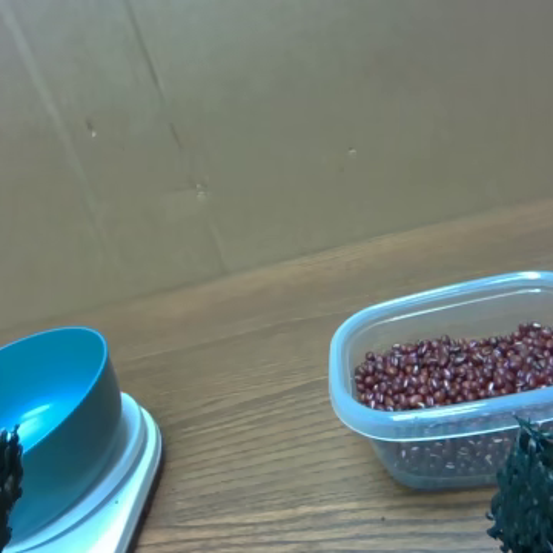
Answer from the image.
The side-to-side move that centers the gripper on the round blue bowl at pixel (40, 389) is 19 centimetres to the left.
For the tool tip to get to the white scale at pixel (97, 523), move it 11 centimetres to the left, 20 centimetres down and 15 centimetres forward.
Only counting the approach direction, the round blue bowl at pixel (40, 389) is forward of the fingertip plane by 26 centimetres.
